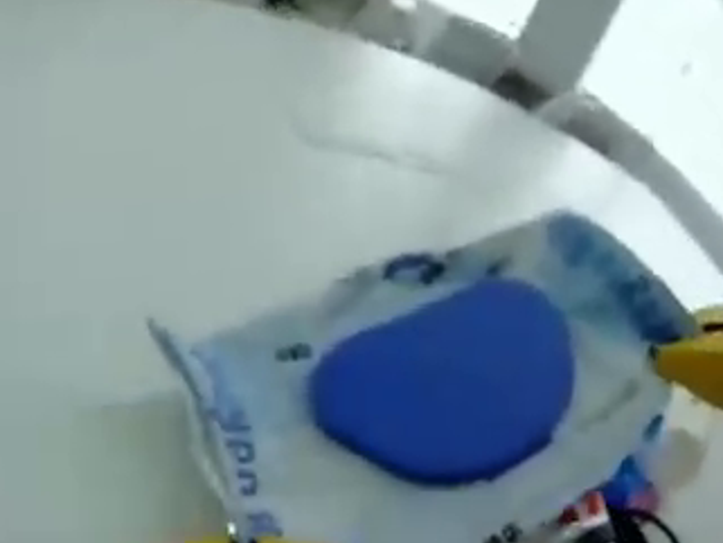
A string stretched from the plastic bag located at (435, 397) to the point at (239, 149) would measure 0.25 m.
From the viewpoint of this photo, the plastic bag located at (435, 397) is 0.16 m away.
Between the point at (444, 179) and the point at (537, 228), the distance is 0.28 m.
